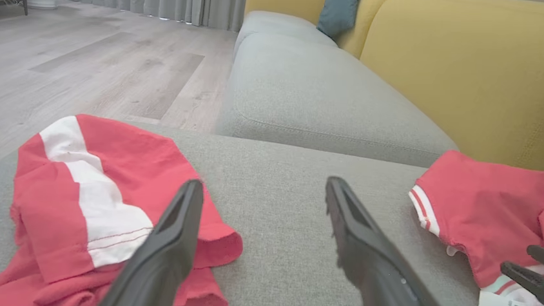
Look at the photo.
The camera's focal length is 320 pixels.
Question: Looking at this photo, what's the depth of the point at (109, 100)?
A) 6.3 ft
B) 4.5 ft
Answer: B)

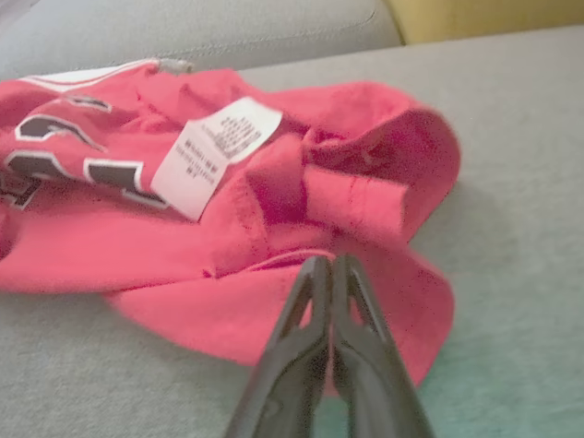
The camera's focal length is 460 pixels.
Question: Looking at this photo, what's the depth of the point at (190, 16)?
A) 2.8 ft
B) 1.8 ft
Answer: B)

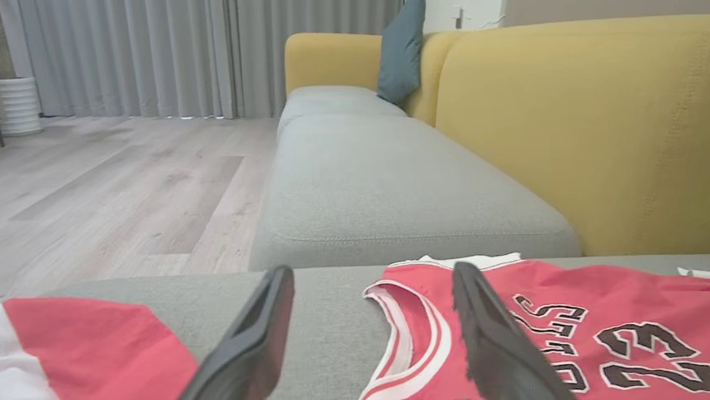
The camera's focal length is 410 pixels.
Question: Looking at this photo, what's the depth of the point at (2, 202)?
A) 3.1 ft
B) 5.4 ft
C) 1.8 ft
Answer: B)

